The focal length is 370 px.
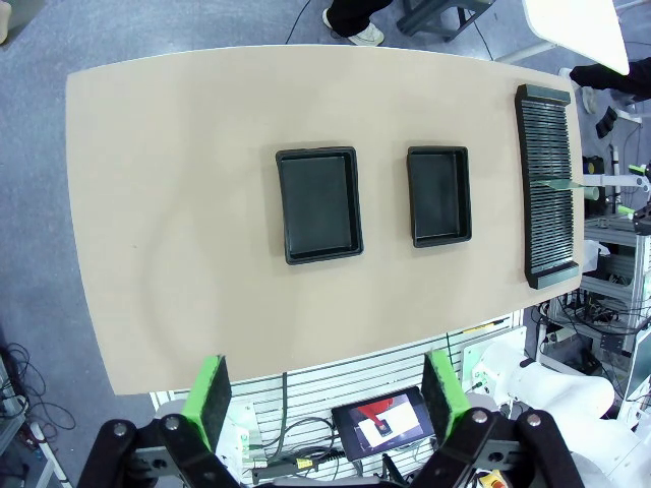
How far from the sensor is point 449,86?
2.221 ft

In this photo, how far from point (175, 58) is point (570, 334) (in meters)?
2.55

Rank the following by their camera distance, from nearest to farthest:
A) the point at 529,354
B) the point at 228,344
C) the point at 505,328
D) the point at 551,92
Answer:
the point at 228,344 < the point at 551,92 < the point at 505,328 < the point at 529,354

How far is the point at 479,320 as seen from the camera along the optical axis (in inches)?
30.93

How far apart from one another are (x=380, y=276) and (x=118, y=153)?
52.4cm

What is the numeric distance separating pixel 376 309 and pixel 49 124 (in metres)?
1.47

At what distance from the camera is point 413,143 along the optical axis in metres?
0.67

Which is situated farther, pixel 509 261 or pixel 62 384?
pixel 62 384

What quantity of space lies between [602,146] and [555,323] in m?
1.36

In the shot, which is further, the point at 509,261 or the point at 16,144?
the point at 16,144

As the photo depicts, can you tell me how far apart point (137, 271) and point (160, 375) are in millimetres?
199

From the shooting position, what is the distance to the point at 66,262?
4.190 feet

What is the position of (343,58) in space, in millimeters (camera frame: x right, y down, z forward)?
(32, -349, 610)

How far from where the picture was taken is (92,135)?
51.0cm

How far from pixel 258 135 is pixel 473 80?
0.47 metres

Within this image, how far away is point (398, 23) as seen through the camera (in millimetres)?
1519

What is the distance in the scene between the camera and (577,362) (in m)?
2.26

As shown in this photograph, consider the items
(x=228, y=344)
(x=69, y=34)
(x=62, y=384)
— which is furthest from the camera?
(x=62, y=384)

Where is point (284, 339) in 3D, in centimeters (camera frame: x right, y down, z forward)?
(-7.6, 16.6, 66.0)

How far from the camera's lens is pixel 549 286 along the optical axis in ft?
2.74

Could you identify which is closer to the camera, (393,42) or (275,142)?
(275,142)

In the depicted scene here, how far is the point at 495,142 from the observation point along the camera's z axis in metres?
0.73

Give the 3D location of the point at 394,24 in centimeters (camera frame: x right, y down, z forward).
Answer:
(33.1, -108.4, 152.6)
